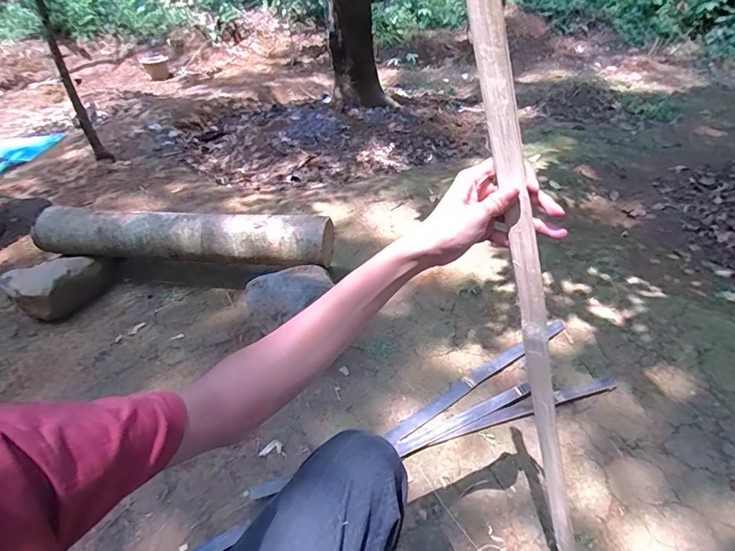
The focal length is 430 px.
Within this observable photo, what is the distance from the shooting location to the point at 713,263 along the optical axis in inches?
60.56

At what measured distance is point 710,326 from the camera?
3.951 ft

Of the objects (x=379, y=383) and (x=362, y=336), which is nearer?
(x=379, y=383)

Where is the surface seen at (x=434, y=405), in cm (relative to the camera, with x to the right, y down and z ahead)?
(16.3, 31.6, 104.3)

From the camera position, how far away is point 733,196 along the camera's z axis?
6.014 ft

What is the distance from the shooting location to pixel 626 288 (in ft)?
4.474

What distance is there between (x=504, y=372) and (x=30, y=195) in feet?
8.490

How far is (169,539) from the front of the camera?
2.818ft

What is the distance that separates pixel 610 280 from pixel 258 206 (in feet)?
4.890

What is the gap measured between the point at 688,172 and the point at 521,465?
6.816 feet

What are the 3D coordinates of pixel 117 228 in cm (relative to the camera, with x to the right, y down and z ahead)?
(-82.2, -15.4, 140.6)

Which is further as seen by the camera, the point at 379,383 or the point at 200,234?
the point at 200,234

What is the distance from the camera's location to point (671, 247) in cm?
162.5

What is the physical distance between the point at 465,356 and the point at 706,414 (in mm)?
558

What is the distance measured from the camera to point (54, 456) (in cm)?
26.6

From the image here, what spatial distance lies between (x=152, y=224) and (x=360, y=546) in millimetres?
1263

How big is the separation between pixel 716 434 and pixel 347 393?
0.844 metres

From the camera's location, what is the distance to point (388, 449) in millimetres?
491

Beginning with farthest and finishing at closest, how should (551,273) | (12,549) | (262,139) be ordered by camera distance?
(262,139) → (551,273) → (12,549)

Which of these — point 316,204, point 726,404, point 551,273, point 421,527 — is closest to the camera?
point 421,527

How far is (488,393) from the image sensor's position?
106.2cm

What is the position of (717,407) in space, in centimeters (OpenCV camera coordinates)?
(82.6, 31.1, 100.9)

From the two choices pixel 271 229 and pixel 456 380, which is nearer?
pixel 456 380
